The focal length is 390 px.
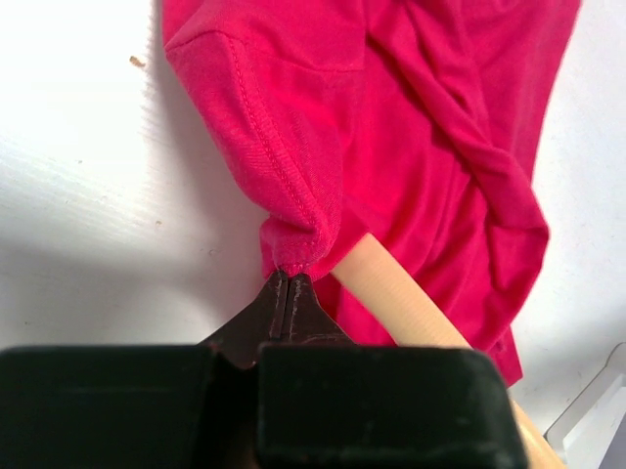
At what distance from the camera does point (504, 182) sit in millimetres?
282

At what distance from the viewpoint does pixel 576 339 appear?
48.3cm

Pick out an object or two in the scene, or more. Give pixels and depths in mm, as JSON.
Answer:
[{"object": "red cloth", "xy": [293, 147], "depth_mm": 156}]

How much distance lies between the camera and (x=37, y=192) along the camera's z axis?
17.6cm

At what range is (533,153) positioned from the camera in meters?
0.329

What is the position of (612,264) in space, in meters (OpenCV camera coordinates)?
(0.386, 0.033, 0.477)

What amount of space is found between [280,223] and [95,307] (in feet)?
0.376

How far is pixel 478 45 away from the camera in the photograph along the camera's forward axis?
25.6 cm

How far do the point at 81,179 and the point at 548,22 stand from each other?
1.023ft

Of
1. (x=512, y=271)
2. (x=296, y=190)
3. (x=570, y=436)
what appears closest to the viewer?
(x=296, y=190)

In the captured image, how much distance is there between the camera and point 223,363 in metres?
0.041

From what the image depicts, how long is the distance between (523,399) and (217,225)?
0.437 metres

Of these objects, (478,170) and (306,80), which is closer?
(306,80)

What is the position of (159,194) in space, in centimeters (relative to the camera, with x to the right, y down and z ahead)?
(-7.7, -2.3, 20.2)

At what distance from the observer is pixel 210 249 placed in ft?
0.732

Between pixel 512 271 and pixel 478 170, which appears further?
pixel 512 271

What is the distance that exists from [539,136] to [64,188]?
35.2 centimetres

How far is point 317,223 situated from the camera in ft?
0.500
